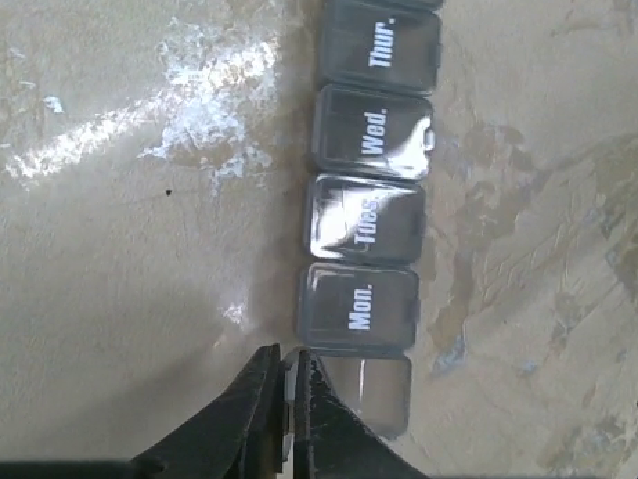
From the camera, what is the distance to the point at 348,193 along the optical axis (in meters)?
0.181

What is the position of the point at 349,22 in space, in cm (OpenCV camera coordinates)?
(1.0, -7.2, 18.3)

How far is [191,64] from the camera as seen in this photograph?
0.175 m

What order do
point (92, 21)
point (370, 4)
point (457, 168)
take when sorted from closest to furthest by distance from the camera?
1. point (92, 21)
2. point (370, 4)
3. point (457, 168)

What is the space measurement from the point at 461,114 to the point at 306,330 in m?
0.114

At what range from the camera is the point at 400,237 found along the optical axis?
0.186 meters

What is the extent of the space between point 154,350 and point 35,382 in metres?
0.035

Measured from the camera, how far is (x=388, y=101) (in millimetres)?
186

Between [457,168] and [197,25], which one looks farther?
[457,168]

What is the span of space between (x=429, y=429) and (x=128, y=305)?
0.134 m

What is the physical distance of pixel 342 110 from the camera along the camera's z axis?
0.181 metres

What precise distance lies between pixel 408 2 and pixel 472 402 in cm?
16.3

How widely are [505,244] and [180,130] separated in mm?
146

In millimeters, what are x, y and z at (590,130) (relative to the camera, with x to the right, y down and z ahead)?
(130, -52, 261)

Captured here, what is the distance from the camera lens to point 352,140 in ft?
0.597

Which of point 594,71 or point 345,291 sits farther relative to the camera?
point 594,71

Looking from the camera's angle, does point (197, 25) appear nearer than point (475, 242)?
Yes

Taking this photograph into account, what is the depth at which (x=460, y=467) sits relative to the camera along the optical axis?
23.1 centimetres

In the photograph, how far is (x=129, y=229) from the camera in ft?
0.549

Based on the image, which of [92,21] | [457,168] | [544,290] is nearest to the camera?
[92,21]

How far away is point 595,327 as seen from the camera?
0.878 feet

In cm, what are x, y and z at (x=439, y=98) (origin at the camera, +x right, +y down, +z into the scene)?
(4.8, -5.6, 22.0)

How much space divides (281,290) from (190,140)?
0.194ft
